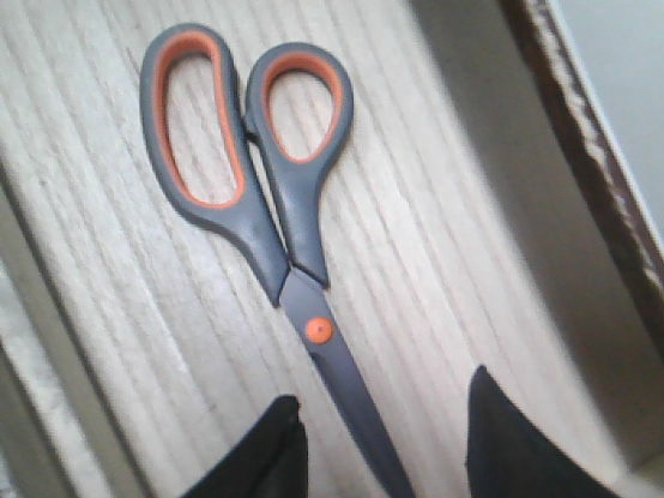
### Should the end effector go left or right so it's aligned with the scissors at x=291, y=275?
left

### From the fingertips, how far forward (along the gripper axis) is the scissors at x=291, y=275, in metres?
0.102

